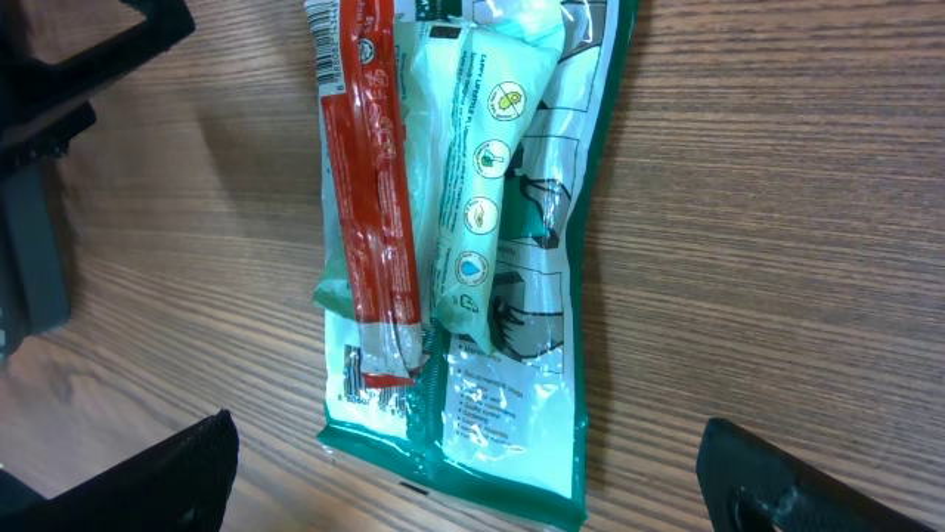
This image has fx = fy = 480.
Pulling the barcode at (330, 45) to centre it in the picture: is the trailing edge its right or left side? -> left
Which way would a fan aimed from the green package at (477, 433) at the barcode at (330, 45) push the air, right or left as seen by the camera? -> left
